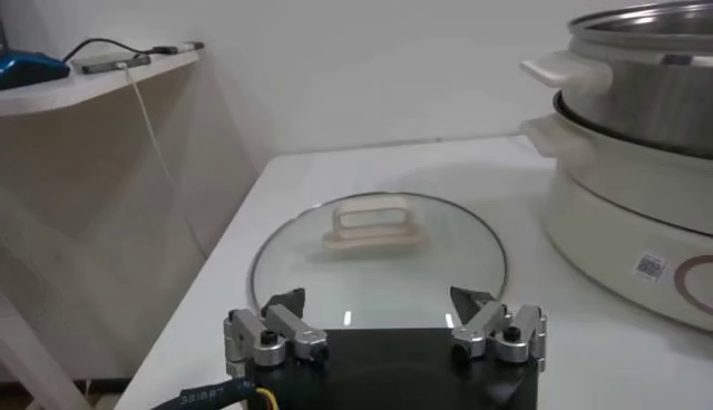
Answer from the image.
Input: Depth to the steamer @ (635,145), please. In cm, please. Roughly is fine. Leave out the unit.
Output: 26
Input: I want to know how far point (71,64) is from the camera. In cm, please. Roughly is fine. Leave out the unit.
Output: 52
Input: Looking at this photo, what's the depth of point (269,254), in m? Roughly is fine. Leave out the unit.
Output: 0.45
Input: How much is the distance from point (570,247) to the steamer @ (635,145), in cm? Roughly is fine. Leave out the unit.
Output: 13
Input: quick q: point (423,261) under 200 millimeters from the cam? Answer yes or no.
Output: No.
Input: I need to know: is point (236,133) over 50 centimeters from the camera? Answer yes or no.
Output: Yes.
